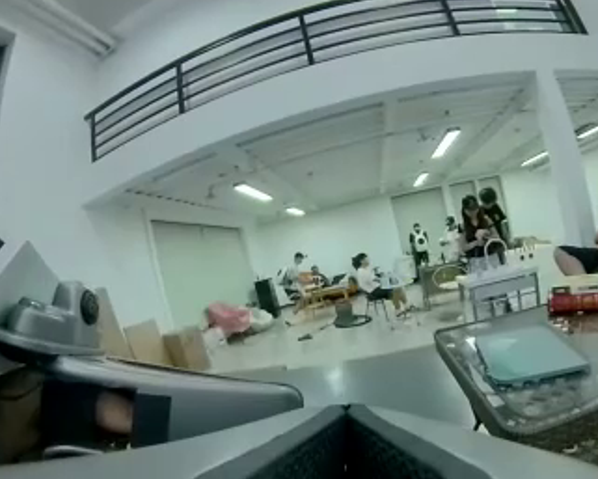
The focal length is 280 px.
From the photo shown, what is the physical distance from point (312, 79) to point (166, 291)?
147.78 inches

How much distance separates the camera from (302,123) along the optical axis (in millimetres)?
3188

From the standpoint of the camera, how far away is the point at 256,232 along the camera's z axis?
6055 millimetres

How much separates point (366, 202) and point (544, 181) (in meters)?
3.705

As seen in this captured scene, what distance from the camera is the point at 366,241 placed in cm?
546.5

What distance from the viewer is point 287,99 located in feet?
8.479

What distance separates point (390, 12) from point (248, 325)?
17.705ft

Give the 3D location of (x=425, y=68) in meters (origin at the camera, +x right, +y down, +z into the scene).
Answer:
(1.099, -1.606, 2.237)

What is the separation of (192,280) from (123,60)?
367.0 cm

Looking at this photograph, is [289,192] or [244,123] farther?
[289,192]

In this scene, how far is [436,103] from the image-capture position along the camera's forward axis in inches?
121.41

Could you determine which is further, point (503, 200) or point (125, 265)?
point (503, 200)

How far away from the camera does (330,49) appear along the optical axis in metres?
2.668

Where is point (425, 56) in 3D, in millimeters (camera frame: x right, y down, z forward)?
(1105, -1728, 2232)

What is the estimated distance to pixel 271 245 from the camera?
596.9 centimetres

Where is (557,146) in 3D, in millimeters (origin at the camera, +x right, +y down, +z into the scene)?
(2359, -951, 1934)

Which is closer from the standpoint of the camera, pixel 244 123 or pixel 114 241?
pixel 244 123

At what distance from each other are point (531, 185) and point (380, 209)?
3.121m

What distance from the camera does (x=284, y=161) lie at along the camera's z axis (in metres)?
4.208

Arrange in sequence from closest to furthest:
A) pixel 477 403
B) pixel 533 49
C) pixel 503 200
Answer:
pixel 477 403 < pixel 533 49 < pixel 503 200

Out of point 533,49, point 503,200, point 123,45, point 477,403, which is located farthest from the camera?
point 503,200

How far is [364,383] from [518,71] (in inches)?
125.77

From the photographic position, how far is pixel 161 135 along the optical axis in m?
2.996
